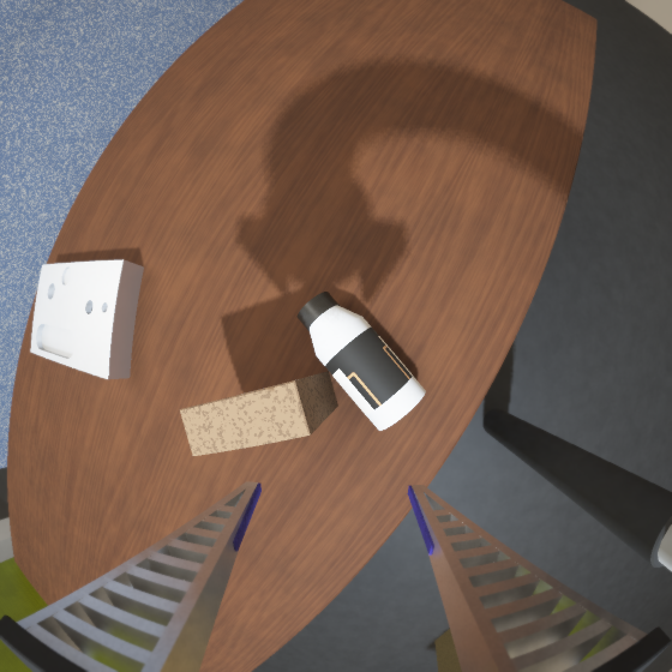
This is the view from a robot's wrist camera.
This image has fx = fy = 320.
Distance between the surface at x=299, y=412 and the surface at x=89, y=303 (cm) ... 28.2
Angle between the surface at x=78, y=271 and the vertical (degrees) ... 90
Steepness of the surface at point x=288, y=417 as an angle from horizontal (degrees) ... 0
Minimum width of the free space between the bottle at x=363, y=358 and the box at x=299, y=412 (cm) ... 0.4
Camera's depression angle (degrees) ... 80
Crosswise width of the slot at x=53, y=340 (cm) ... 3.3
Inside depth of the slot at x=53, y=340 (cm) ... 0.9
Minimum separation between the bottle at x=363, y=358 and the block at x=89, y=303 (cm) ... 18.9
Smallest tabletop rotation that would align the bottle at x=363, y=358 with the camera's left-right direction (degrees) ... 50
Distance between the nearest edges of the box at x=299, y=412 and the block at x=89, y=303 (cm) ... 14.3
